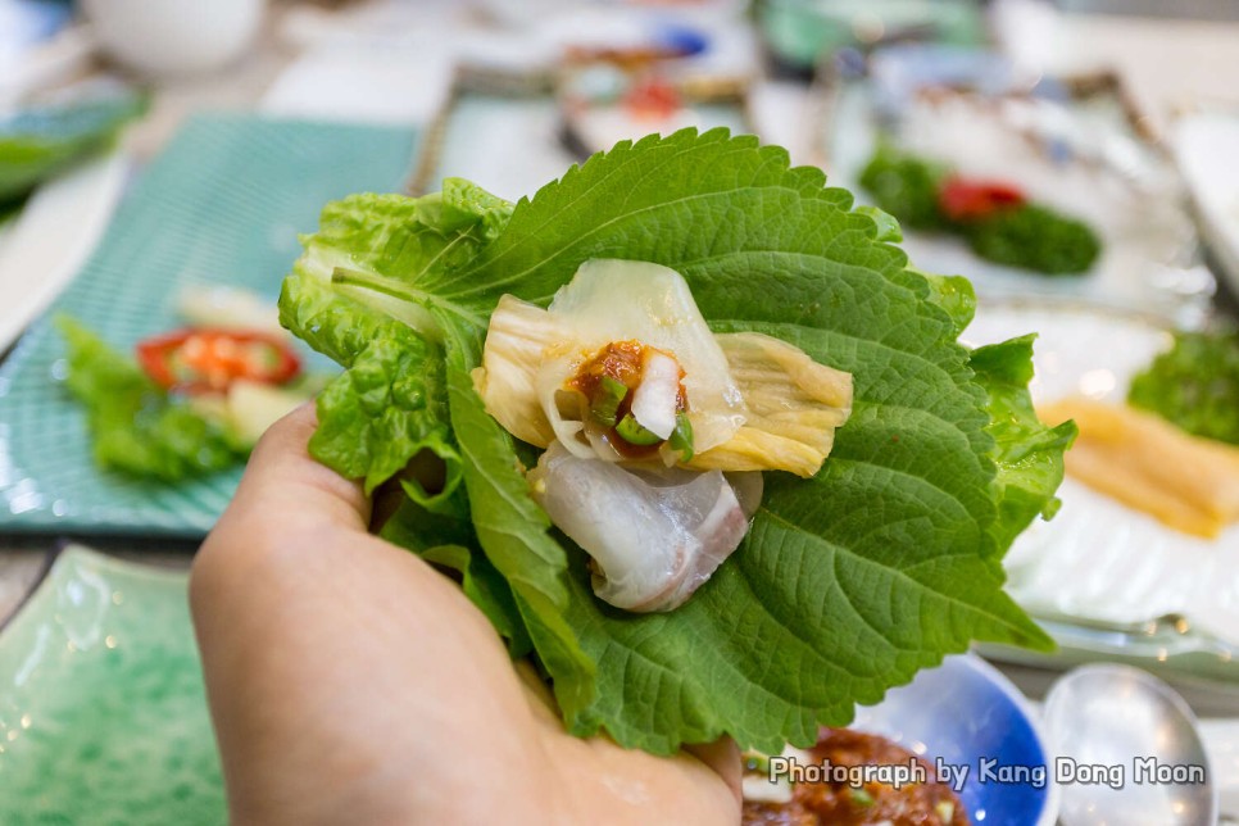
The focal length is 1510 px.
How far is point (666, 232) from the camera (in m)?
0.28
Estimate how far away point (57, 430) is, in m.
0.42
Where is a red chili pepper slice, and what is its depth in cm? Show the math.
Pixel: (216, 359)
Edge pixels: (137, 358), (300, 361)
Apparent span = √((300 − 137)² + (361 − 358)²) = 163 px
True span ≈ 4.8 cm
Distance = focal length × true span / apparent span = 1510 × 4.8 / 163 = 44.5 cm
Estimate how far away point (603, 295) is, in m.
0.27
